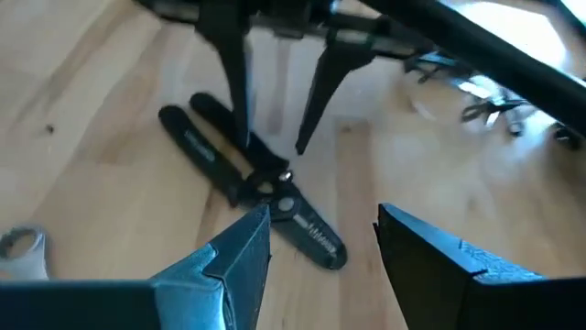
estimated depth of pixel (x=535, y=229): 23.1cm
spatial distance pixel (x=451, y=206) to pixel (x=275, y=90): 17.2cm
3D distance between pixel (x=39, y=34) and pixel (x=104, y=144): 13.1cm
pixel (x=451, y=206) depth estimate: 22.7cm
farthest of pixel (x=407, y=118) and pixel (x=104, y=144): pixel (x=407, y=118)
